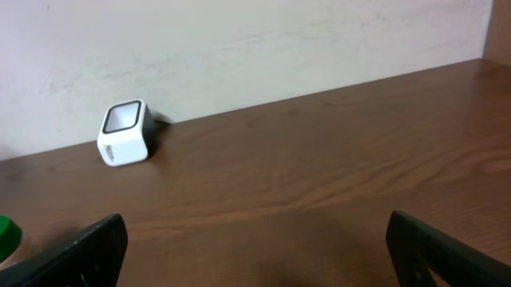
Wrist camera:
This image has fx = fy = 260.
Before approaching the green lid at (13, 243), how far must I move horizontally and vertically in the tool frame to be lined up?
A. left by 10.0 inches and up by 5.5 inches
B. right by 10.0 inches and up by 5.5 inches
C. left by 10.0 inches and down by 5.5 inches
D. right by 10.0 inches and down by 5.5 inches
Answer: C. left by 10.0 inches and down by 5.5 inches
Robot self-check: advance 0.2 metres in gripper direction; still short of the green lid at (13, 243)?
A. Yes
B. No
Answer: B. No
